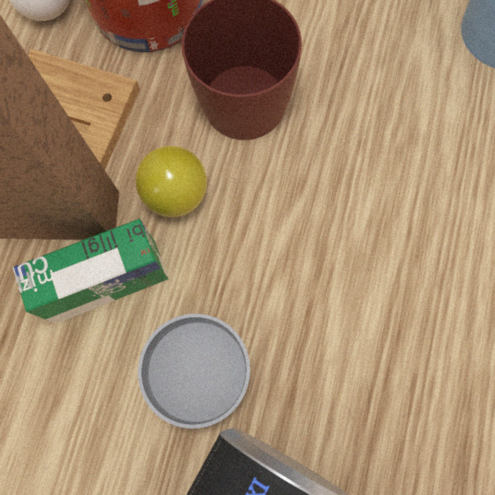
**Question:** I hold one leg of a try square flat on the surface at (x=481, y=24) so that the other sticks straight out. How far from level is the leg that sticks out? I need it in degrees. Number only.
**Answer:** 4

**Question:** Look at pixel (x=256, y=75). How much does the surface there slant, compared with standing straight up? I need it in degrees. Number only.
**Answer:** 90

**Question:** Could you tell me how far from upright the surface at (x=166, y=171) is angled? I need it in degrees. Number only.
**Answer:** 83

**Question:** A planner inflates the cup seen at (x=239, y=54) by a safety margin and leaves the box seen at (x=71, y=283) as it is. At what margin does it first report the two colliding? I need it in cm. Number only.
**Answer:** 7.3

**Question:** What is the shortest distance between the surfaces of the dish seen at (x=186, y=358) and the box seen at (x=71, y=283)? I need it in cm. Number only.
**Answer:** 2.5

